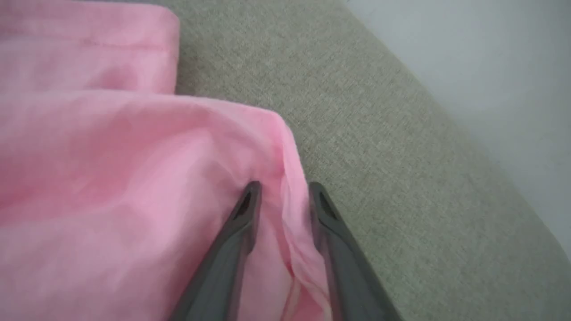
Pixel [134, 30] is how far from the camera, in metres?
~0.098 metres
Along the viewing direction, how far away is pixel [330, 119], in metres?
~0.141 metres
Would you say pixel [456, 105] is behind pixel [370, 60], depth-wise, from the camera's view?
yes
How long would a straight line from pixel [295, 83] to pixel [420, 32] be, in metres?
~0.226 metres
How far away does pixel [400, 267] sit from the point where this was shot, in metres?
~0.130 metres
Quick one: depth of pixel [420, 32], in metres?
~0.260 metres
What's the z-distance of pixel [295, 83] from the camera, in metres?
~0.140 metres
